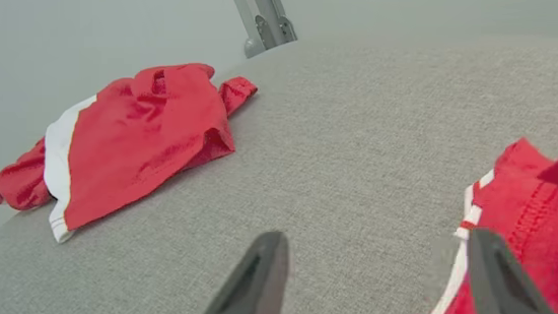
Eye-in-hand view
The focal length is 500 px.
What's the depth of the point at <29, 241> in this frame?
Approximately 16.2 inches
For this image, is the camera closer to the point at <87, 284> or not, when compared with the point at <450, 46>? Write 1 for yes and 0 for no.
1
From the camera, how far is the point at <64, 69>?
Approximately 32.7 inches
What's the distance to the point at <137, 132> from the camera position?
Approximately 17.4 inches
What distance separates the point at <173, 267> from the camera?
Approximately 12.0 inches
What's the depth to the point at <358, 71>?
Approximately 17.4 inches
